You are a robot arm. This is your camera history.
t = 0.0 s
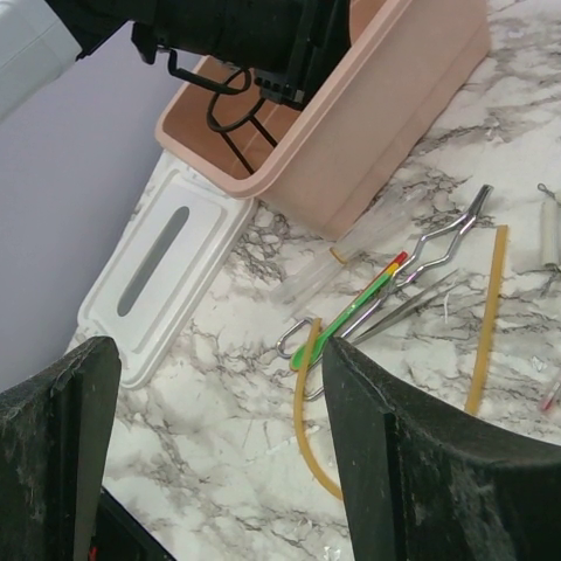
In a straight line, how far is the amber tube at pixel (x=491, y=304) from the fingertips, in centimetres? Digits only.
30.1
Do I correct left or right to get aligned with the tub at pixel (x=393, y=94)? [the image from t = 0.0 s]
right
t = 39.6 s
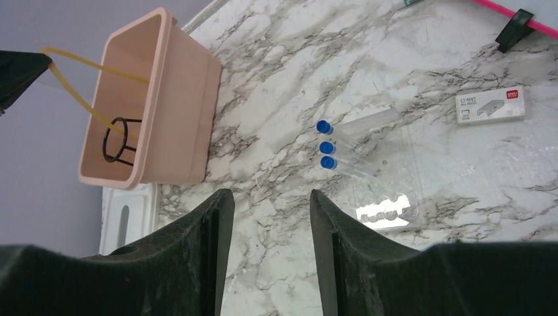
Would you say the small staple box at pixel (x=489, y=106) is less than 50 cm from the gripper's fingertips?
yes
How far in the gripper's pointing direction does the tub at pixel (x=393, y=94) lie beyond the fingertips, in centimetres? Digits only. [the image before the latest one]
31.1
